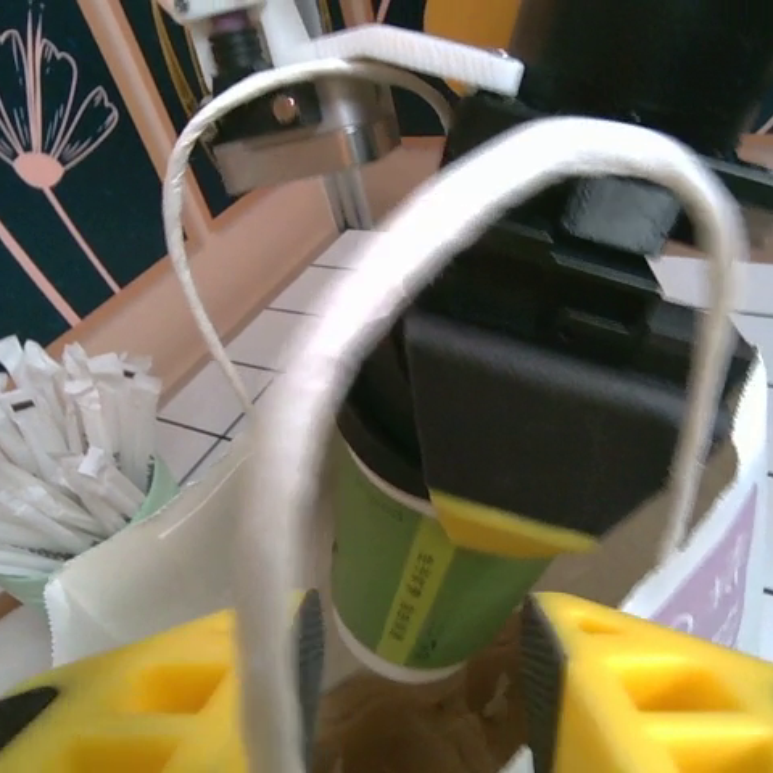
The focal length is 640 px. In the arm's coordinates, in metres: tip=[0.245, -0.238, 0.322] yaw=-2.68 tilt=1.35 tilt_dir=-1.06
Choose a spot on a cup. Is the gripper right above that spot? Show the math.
Cup: at (26, 588)
Spot straight below the gripper: below the picture
Error right in the picture: about -0.242 m
Error up in the picture: about 0.138 m
Picture right, in the arm's axes = (cos(yaw), sin(yaw)) = (cos(-2.68), sin(-2.68)) = (-0.895, -0.445)
Picture up, in the arm's axes = (-sin(yaw), cos(yaw)) = (0.445, -0.895)
Move = error right * picture right + error up * picture up = -0.242 * (-0.895, -0.445) + 0.138 * (0.445, -0.895) = (0.278, -0.016) m
Target = tip + move = (0.245, -0.238) + (0.278, -0.016) = (0.523, -0.254) m
Length of the move = sqrt(0.278^2 + (-0.016)^2) = 0.278 m
Lined up (within 0.02 m)? 0.278 >= 0.02, so no
